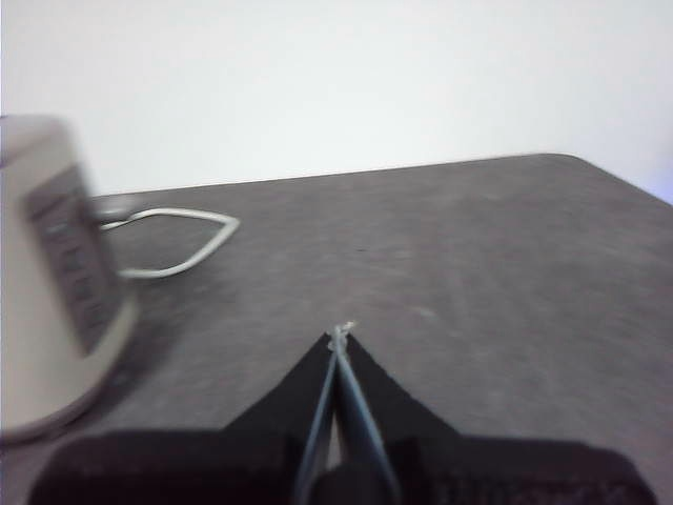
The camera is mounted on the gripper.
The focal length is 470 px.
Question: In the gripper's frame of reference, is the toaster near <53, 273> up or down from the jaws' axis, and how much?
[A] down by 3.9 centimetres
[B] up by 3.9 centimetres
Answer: [A]

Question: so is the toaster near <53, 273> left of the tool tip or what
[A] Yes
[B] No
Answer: [A]

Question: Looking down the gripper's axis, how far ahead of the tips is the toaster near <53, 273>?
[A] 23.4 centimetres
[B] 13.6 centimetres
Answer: [B]

